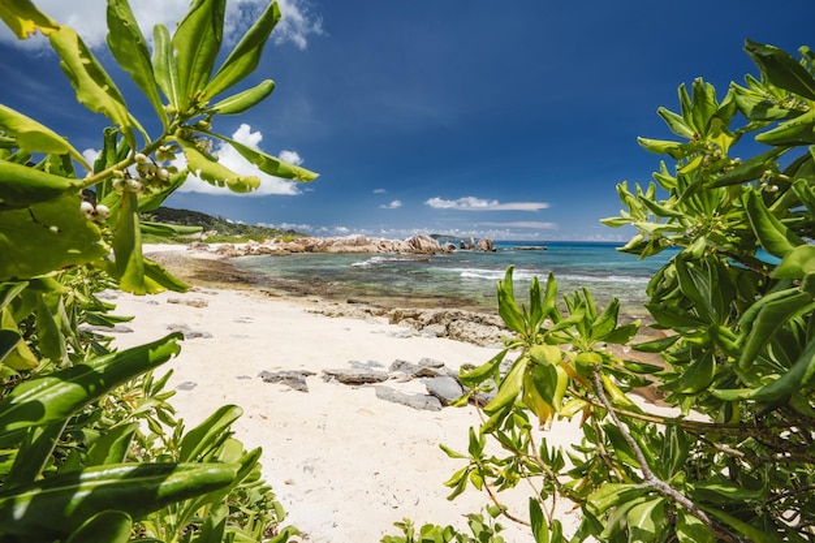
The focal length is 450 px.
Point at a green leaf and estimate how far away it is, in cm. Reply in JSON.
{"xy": [91, 80], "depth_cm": 45.4}
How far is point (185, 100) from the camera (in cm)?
46.3
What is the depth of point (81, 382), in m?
0.46
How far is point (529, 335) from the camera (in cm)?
51.0
